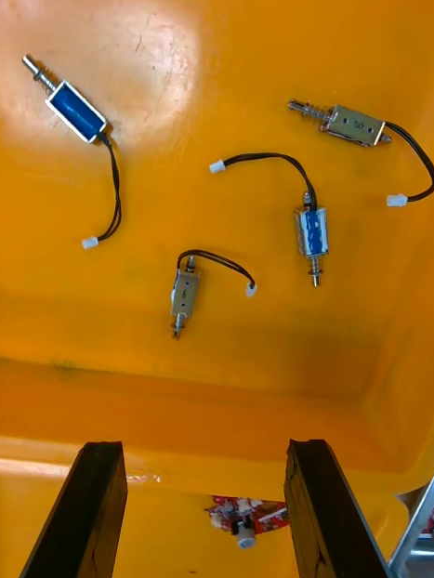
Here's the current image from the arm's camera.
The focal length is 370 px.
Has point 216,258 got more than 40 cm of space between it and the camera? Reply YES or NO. NO
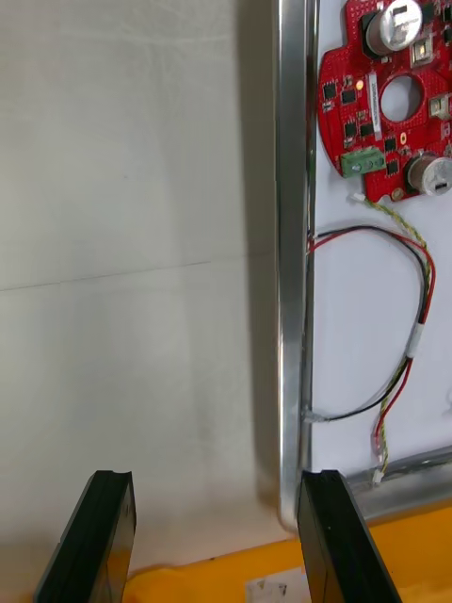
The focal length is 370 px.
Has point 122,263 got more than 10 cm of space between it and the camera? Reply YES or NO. YES
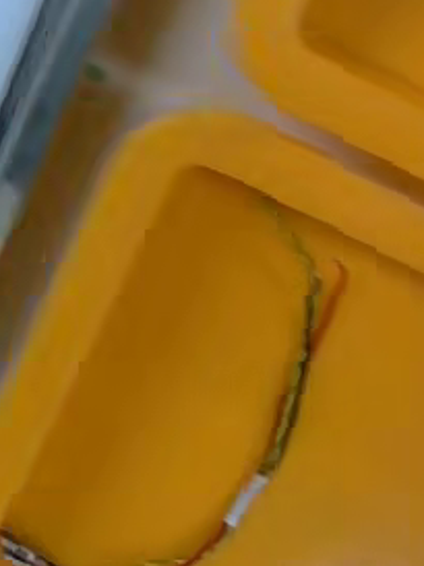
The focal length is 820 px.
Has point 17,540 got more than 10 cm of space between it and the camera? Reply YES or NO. YES
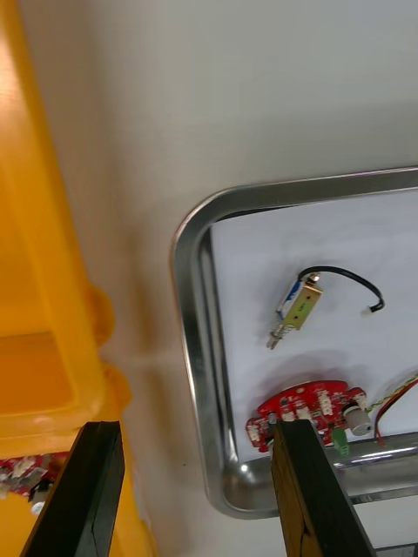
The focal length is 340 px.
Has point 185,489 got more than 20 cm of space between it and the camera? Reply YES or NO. YES
